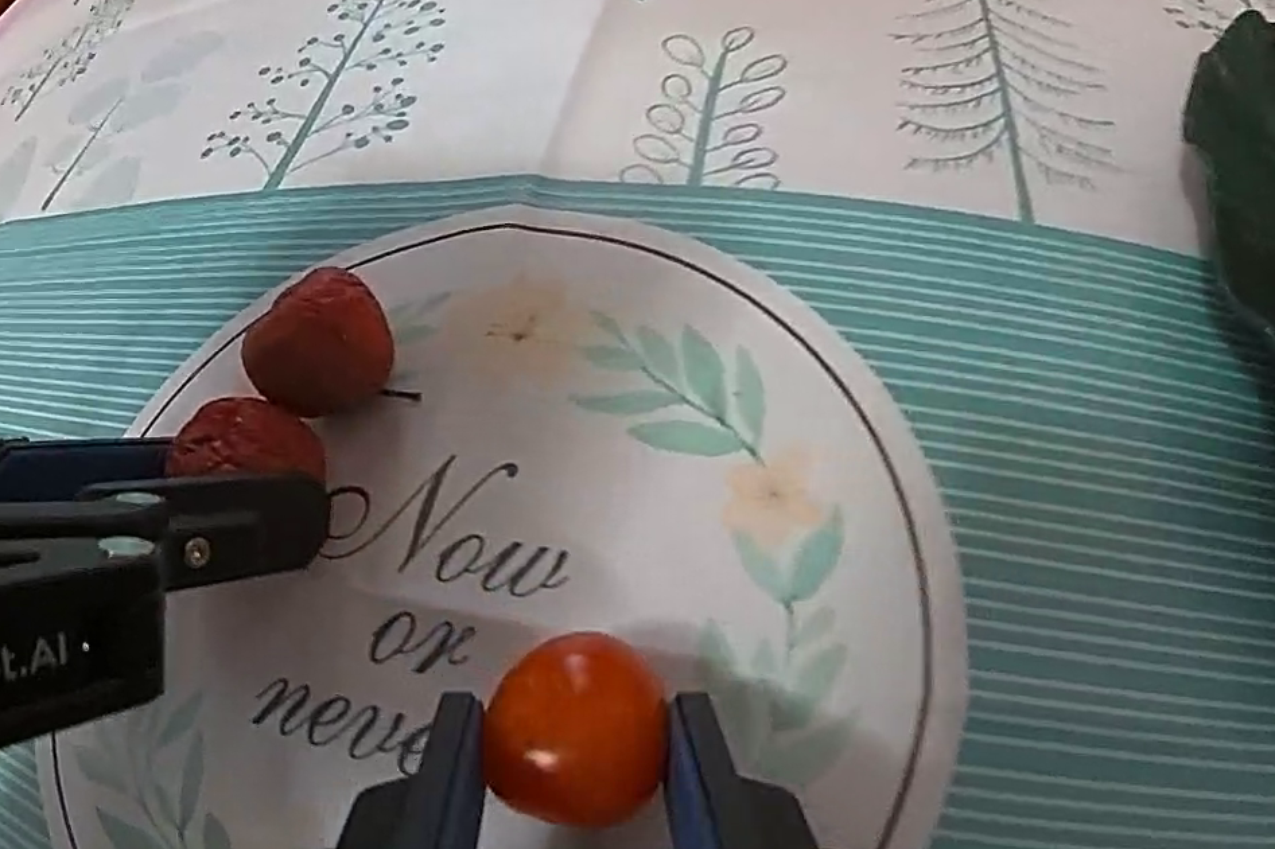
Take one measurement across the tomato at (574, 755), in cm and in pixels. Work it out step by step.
True size ~ 2.8 cm
Edge pixels: (574, 633), (574, 825)
Size in pixels = 825 - 633 = 192 px
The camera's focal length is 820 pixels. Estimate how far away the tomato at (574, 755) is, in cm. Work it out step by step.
Depth = focal length * true size / size in pixels = 820 * 2.8 / 192 = 12.0 cm
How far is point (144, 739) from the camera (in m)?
0.156
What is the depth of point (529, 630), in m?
0.148
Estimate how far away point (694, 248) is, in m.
0.176
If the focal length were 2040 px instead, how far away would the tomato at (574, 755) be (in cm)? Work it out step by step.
Depth = focal length * true size / size in pixels = 2040 * 2.8 / 192 = 29.8 cm
